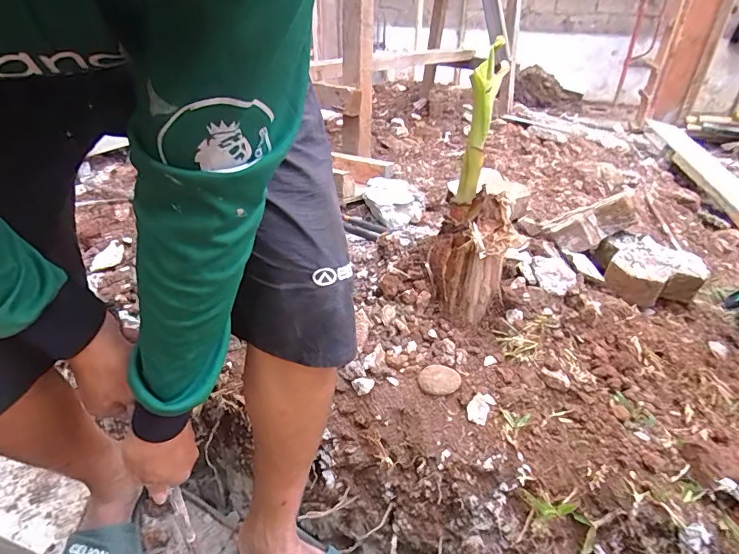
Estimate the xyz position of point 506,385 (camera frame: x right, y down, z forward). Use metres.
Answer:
(0.209, 0.165, 0.667)

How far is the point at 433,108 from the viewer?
2355 millimetres

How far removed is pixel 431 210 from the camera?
1.048m

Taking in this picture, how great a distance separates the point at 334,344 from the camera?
0.432m

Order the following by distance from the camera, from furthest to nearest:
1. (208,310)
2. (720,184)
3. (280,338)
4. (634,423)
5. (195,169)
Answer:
(720,184) > (634,423) > (280,338) > (208,310) > (195,169)

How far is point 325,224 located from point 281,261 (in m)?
0.054

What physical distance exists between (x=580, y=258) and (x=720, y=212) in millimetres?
1458

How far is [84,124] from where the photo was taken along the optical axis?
0.396 metres

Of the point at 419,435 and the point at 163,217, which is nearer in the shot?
the point at 163,217

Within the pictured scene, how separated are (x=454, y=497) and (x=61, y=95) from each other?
0.651 metres

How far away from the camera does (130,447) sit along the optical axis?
0.428m

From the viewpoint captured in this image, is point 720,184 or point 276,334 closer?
point 276,334

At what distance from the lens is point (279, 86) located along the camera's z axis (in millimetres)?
263

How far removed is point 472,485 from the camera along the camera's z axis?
1.988 ft

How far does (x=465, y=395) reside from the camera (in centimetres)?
66.2

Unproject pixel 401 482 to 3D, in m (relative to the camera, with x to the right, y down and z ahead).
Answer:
(0.047, 0.306, 0.650)

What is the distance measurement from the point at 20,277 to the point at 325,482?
50.1cm

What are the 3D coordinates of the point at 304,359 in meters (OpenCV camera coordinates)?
(-0.065, 0.083, 0.440)

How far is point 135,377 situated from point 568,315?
2.071 feet

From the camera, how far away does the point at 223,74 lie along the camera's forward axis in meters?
0.226

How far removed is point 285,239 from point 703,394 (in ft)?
2.272

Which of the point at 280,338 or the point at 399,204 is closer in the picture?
the point at 280,338

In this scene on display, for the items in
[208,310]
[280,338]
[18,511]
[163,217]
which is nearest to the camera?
[163,217]
